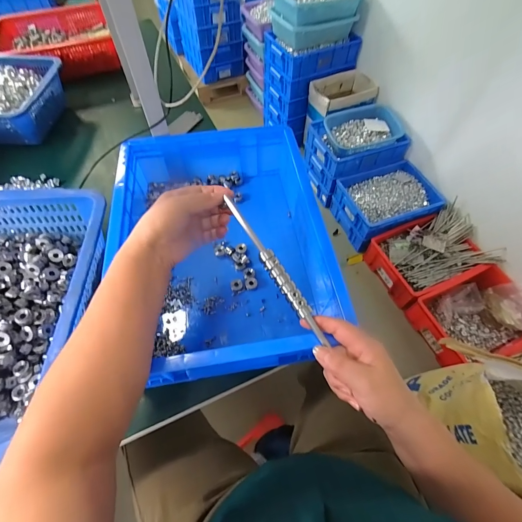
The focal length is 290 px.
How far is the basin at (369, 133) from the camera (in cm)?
145.4
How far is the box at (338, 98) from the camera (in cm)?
158.0
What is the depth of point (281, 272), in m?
0.336
